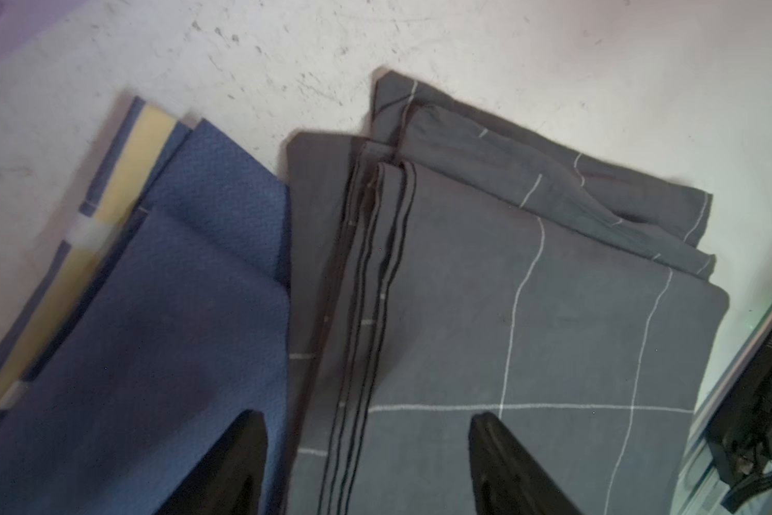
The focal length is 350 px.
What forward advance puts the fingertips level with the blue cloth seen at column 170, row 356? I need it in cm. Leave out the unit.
1.9
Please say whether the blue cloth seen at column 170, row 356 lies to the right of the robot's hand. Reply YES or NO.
NO.
